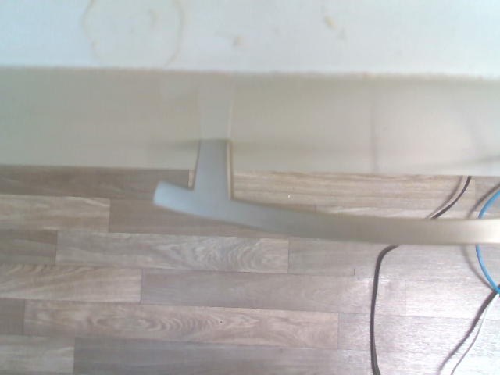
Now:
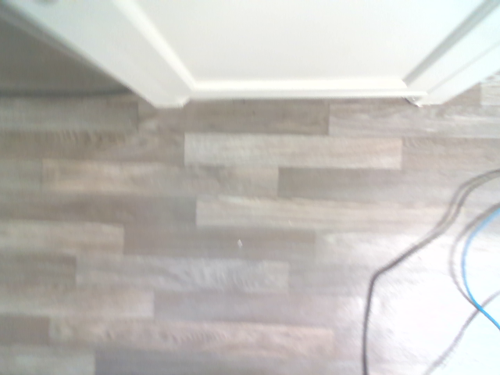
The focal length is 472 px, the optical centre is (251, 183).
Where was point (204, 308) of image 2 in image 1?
[195, 291]
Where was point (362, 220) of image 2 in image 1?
[367, 194]
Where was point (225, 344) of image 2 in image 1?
[218, 330]
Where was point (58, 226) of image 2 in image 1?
[40, 201]
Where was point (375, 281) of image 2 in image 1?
[382, 260]
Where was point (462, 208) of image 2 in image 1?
[473, 182]
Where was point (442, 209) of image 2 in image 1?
[452, 182]
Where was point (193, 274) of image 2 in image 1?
[184, 253]
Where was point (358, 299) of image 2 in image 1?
[364, 281]
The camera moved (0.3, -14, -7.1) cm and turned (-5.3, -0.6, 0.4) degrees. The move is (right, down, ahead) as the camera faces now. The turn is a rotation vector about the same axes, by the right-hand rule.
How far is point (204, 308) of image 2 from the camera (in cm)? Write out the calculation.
Same point in image 1: (195, 291)
Lens distortion: small
Corrected for the turn = (195, 291) rotated by (5.3, 0.6, -0.4) degrees = (201, 246)
Disparity in y = 246 - 308 = -62 px
Pixels from centre = 246 - 183 = 63 px
Depth = (focal length · move down - pixels from centre · move ahead) / disparity = (472 · (-14) - 63 · (-7.1)) / (-62) = (-6608 - (-447.3)) / (-62) = -6160.7 / (-62) = 99.4 cm
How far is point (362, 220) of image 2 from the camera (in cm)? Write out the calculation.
Same point in image 1: (367, 194)
Lens distortion: small
Corrected for the turn = (367, 194) rotated by (5.3, 0.6, -0.4) degrees = (372, 149)
Disparity in y = 149 - 220 = -71 px
Pixels from centre = 149 - 183 = -34 px
Depth = (focal length · move down - pixels from centre · move ahead) / disparity = (472 · (-14) - (-34) · (-7.1)) / (-71) = (-6608 - 241.4) / (-71) = -6849.4 / (-71) = 96.5 cm
